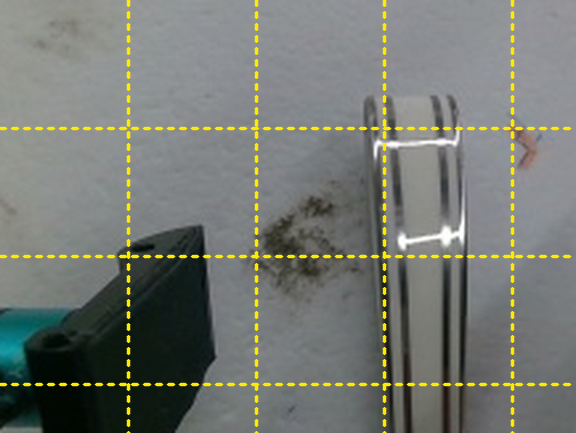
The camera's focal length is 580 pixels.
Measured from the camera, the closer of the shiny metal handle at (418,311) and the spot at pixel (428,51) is the shiny metal handle at (418,311).
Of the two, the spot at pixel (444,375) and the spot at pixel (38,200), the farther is the spot at pixel (38,200).
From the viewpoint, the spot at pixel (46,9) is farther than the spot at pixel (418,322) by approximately 0.037 m.
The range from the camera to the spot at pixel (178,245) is 0.093 m.
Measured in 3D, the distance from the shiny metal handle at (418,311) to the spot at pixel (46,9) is 0.108 m.
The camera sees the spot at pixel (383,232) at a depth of 0.104 m.
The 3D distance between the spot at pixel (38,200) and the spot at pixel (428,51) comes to 0.092 m.
